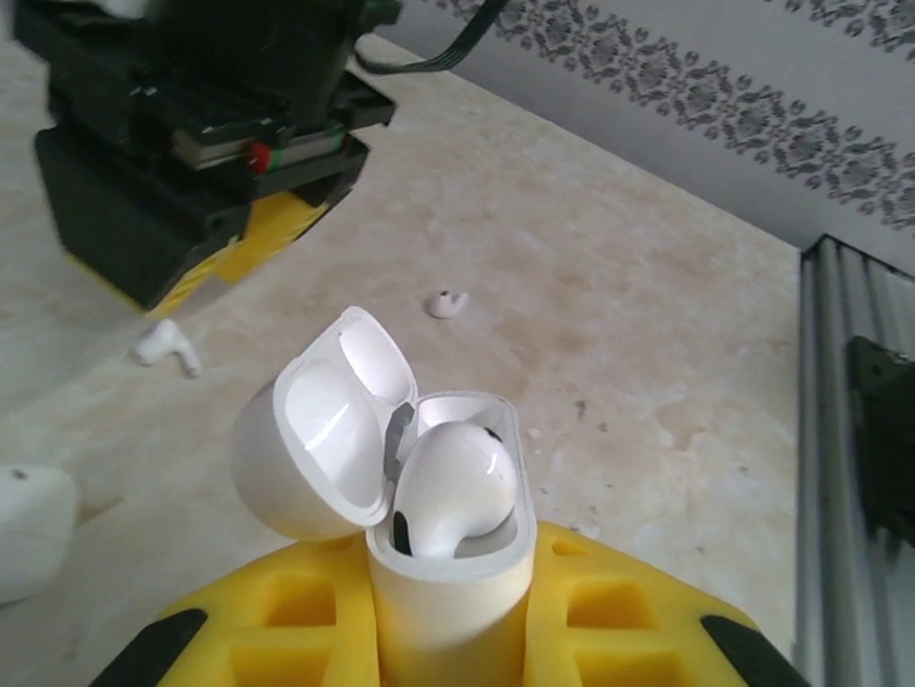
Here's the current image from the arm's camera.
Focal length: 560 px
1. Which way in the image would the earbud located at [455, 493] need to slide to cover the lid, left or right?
Left.
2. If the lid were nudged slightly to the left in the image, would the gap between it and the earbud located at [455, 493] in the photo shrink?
No.
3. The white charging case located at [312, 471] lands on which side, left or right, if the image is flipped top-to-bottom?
Left.
